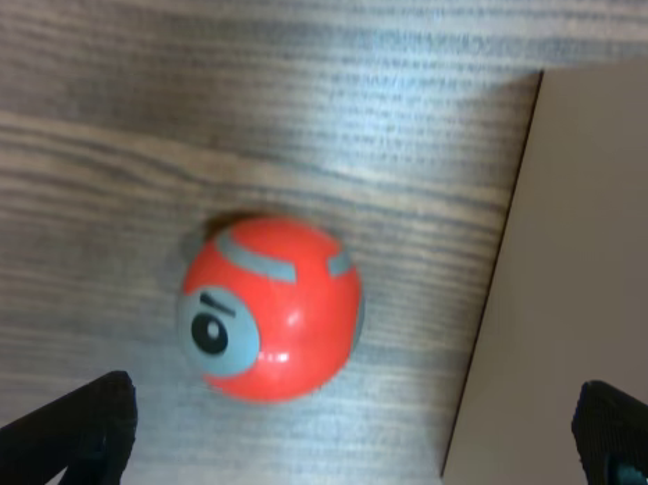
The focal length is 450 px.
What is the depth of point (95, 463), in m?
0.082
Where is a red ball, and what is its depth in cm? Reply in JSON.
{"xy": [270, 306], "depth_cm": 12.1}
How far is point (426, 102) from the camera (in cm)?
16.8
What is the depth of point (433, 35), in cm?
16.2
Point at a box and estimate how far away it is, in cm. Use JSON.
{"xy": [616, 310], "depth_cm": 12.2}
